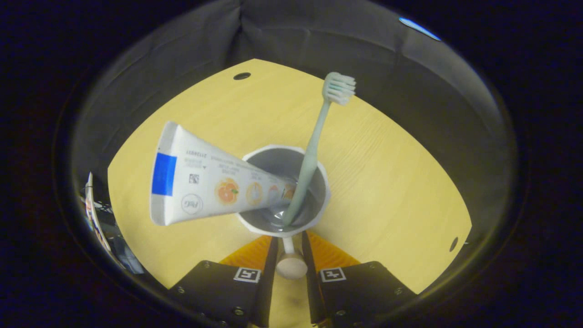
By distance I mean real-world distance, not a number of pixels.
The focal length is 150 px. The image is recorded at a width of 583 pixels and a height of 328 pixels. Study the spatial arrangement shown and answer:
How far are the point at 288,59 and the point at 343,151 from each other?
1.525ft

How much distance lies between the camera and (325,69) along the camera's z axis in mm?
353

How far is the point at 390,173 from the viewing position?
25.8 cm

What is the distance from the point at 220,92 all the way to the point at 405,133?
21.95 inches

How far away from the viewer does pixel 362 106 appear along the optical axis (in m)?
0.330

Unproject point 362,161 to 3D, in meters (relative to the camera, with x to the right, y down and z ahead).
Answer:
(0.140, -0.014, 0.268)

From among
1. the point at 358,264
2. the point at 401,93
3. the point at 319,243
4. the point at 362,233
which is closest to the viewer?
the point at 358,264

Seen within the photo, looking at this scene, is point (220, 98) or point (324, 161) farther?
point (220, 98)

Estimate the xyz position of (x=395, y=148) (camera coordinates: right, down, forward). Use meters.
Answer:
(0.244, -0.052, 0.282)

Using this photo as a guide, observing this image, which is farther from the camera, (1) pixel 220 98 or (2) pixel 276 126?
(1) pixel 220 98

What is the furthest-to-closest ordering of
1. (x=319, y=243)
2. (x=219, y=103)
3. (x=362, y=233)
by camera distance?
(x=219, y=103)
(x=362, y=233)
(x=319, y=243)

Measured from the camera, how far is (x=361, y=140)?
287 mm

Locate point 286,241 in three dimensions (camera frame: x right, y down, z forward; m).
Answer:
(-0.005, 0.081, 0.127)

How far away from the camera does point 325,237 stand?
218mm

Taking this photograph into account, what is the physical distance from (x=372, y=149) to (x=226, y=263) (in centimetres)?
32.4

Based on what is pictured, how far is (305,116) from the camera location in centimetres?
30.6

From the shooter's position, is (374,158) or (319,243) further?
(374,158)

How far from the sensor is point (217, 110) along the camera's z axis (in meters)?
0.323

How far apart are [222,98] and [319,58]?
332 millimetres

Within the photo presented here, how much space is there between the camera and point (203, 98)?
34.8cm

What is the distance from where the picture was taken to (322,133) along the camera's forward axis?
0.289m

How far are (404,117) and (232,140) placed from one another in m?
0.440

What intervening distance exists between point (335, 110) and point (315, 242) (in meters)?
0.321
